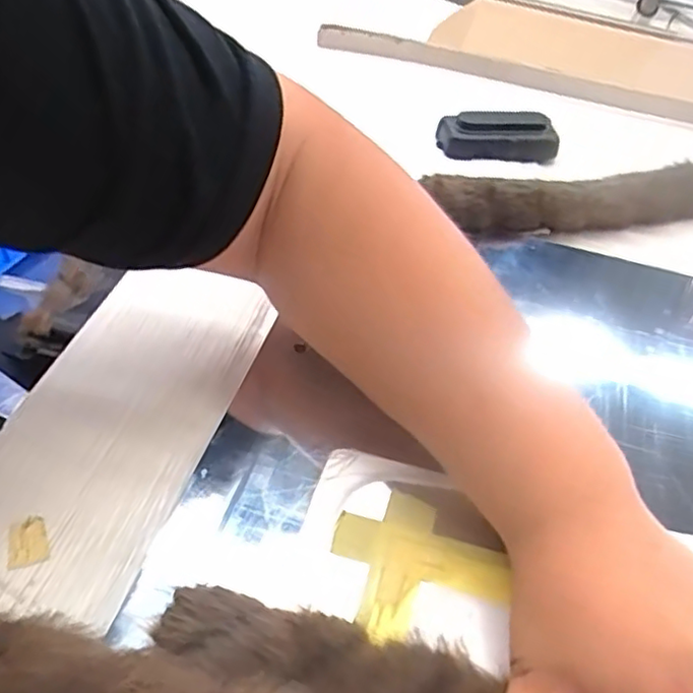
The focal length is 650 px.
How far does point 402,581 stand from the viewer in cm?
28.4

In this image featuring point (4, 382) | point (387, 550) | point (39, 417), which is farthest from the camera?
point (4, 382)

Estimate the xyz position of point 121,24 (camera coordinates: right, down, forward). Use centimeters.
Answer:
(-8.7, -12.4, 26.9)

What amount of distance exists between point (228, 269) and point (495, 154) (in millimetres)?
322

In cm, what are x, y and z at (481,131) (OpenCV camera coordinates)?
(12.0, -18.7, 58.4)

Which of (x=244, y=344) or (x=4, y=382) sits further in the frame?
(x=4, y=382)

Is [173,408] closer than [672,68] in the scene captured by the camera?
Yes

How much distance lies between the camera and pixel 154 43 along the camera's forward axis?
28.0 cm

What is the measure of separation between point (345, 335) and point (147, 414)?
132mm

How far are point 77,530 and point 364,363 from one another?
0.538ft

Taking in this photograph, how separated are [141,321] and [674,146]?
0.582 meters

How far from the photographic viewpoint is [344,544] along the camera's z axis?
29.6cm

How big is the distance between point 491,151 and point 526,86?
0.604 feet

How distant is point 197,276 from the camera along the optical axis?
1.458 feet

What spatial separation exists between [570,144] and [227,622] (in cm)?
66.9

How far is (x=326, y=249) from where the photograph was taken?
1.039 feet

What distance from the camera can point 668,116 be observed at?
0.670 m

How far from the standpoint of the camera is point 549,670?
0.231 metres

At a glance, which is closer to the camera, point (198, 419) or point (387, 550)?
point (387, 550)

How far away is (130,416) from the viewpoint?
0.374m

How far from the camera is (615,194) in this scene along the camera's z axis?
514 mm

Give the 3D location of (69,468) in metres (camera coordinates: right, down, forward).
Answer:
(-0.146, 0.066, 0.343)

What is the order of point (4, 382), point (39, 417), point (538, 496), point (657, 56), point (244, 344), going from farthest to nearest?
point (657, 56), point (4, 382), point (244, 344), point (39, 417), point (538, 496)
